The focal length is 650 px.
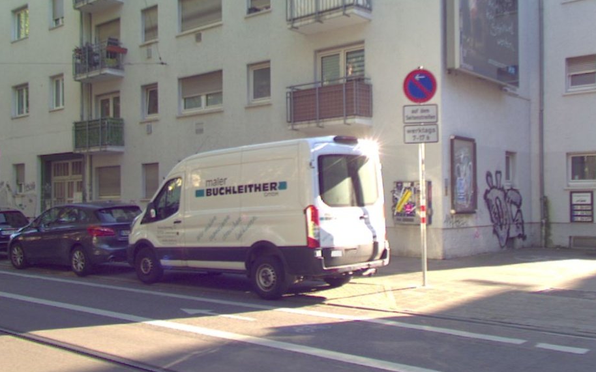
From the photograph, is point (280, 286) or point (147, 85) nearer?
point (280, 286)

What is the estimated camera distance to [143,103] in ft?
76.1

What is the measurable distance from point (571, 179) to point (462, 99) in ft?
17.6

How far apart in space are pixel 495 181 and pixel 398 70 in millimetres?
4332

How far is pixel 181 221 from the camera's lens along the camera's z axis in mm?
11668

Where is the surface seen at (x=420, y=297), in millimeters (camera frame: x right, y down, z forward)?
(1996, 1780, 10761)

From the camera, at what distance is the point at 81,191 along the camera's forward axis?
2527 cm

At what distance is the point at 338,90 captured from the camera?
16612 millimetres

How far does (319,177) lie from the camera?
987cm

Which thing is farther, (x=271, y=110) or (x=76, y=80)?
(x=76, y=80)

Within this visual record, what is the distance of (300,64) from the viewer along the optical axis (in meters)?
18.4

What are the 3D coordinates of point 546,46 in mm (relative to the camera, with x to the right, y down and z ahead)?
(7446, -4079, 19935)

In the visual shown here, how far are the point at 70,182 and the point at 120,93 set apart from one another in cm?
522

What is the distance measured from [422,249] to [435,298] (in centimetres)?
533

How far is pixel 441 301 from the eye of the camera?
1079 cm

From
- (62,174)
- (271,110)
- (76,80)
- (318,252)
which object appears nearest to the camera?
(318,252)

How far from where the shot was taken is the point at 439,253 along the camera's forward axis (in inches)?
615

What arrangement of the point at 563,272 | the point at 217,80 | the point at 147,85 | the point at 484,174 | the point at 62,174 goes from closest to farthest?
the point at 563,272 < the point at 484,174 < the point at 217,80 < the point at 147,85 < the point at 62,174

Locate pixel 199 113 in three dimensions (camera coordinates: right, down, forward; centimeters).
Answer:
(-325, -232, 2136)

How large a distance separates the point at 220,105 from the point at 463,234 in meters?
8.49

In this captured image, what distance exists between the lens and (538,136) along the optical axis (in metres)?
20.1

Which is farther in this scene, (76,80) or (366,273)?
(76,80)

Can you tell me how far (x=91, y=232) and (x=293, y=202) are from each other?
5.72 meters
